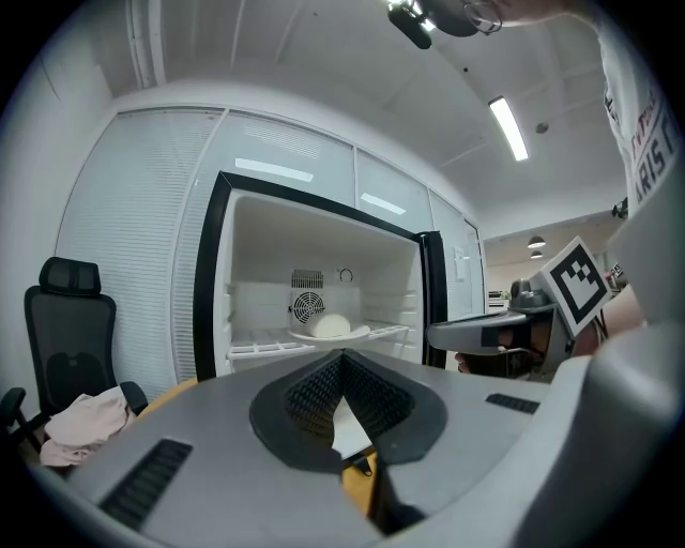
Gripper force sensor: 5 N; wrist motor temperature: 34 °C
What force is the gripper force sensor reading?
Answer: The gripper force sensor reads 5 N.
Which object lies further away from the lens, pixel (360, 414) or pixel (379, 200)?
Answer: pixel (379, 200)
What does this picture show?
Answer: A wide-angle view over a gripper shows an open, mostly empty fridge-like cabinet with a white object on a plate inside, in an office-like room with a black chair to the left and part of a person to the right.
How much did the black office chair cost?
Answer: Can't tell from the photo.
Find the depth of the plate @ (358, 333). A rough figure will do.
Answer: 0.28 metres
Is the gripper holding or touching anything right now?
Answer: No, the gripper doesn't appear to be holding or touching anything.
